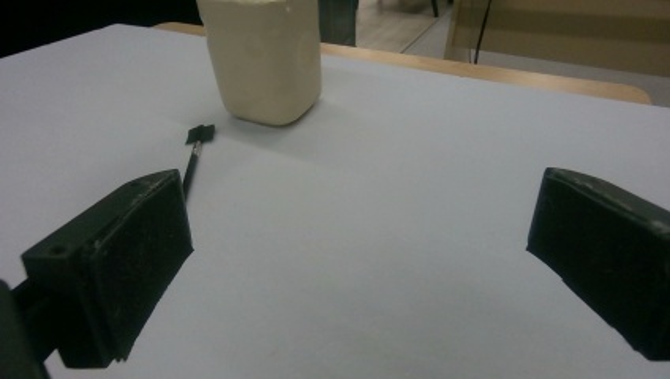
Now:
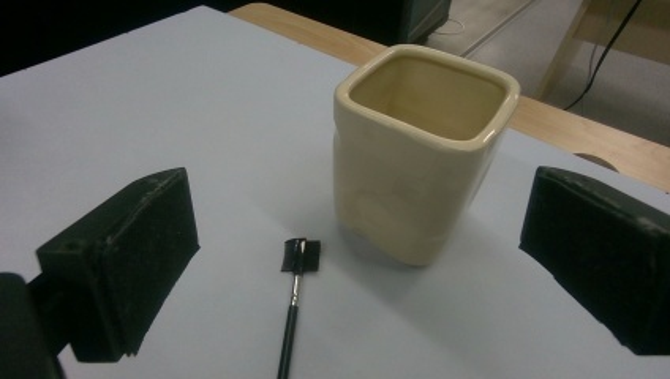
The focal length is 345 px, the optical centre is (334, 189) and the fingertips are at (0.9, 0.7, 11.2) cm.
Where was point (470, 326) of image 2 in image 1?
[323, 148]
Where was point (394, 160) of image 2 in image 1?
[238, 27]
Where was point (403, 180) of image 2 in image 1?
[248, 41]
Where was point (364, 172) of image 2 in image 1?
[226, 49]
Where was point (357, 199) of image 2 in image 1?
[231, 78]
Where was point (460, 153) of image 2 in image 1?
[270, 4]
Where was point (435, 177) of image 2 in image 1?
[263, 29]
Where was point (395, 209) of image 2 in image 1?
[252, 70]
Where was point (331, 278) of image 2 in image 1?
[223, 143]
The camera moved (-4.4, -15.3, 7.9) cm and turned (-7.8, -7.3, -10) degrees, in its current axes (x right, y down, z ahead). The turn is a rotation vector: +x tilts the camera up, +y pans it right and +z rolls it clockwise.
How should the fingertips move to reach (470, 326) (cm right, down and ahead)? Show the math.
Match in image 1: (323, 148)
Lens distortion: small
Without the rotation = (323, 148) rotated by (7.8, 7.3, 10) degrees = (379, 102)
Parallax in y = 102 − 326 = -224 px
Pixels from centre = 102 − 189 = -87 px
Depth = (focal length × move down − pixels from centre × move ahead) / parallax = (345 × (-15.3) − (-87) × 7.9) / (-224) = (-5278.5 − (-687.3)) / (-224) = -4591.2 / (-224) = 20.5 cm
Right of the camera = (x − centre x) × depth / focal length = (470 − 334) × 20.5 / 345 = 8.1 cm
Down from the camera = (y − centre y) × depth / focal length = (326 − 189) × 20.5 / 345 = 8.1 cm
Offset = (right, down, depth) − fingertips = (8.1, 8.1, 20.5) − (0.9, 0.7, 11.2) = (7.2, 7.4, 9.3) cm
If I closed now, would that point be between the fingertips? no
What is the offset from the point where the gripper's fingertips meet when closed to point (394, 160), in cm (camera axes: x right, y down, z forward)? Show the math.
Match in image 1: (238, 27)
Lens distortion: small
Without the rotation = (238, 27) rotated by (7.8, 7.3, 10) degrees = (313, -42)
Parallax in y = -42 − 160 = -202 px
Pixels from centre = -42 − 189 = -231 px
Depth = (focal length × move down − pixels from centre × move ahead) / parallax = (345 × (-15.3) − (-231) × 7.9) / (-202) = (-5278.5 − (-1824.9)) / (-202) = -3453.6 / (-202) = 17.1 cm
Right of the camera = (x − centre x) × depth / focal length = (394 − 334) × 17.1 / 345 = 3.0 cm
Down from the camera = (y − centre y) × depth / focal length = (160 − 189) × 17.1 / 345 = -1.4 cm
Offset = (right, down, depth) − fingertips = (3.0, -1.4, 17.1) − (0.9, 0.7, 11.2) = (2.1, -2.1, 5.9) cm
If I closed now, would that point be between the fingertips? no
